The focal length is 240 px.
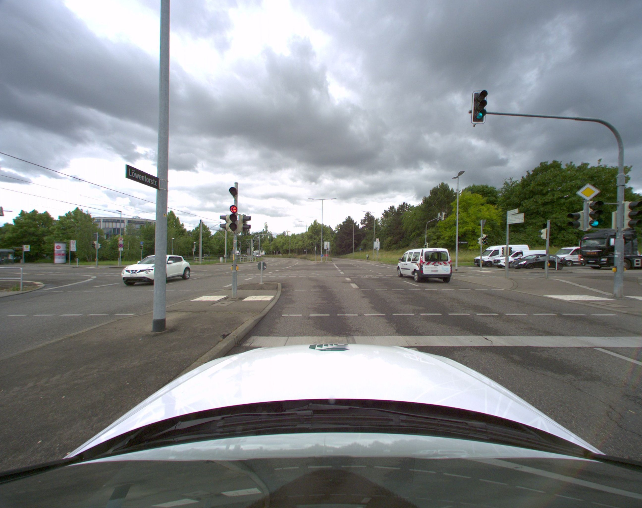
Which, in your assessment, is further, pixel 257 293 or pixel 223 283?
pixel 223 283

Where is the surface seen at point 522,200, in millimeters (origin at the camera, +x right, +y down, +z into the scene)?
(38032, -9948, 46458)

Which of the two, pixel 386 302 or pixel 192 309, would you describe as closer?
pixel 192 309

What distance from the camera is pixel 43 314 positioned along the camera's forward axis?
20.4 ft

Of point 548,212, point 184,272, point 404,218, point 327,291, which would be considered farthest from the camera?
point 404,218

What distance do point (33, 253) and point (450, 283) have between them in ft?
263

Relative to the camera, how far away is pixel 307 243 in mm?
65736

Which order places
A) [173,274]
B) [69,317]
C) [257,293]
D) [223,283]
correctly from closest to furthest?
[69,317], [257,293], [223,283], [173,274]

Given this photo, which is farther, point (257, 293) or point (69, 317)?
point (257, 293)

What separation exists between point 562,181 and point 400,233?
1436 inches

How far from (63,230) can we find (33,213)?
8.54 metres

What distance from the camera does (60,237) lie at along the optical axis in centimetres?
5090

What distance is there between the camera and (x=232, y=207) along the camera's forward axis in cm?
786

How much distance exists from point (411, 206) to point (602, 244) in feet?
160

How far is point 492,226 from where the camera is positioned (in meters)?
46.6

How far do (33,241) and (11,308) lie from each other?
70.4 m

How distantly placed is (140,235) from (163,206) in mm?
64668

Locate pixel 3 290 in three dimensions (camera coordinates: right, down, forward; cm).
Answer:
(-1510, 177, 1126)

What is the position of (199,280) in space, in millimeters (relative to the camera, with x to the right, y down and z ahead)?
(-7405, 1648, 14148)

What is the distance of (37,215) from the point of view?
5350 centimetres

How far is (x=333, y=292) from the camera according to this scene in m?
9.39

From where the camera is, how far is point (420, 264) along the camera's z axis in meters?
12.2

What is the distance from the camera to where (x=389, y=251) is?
230 ft
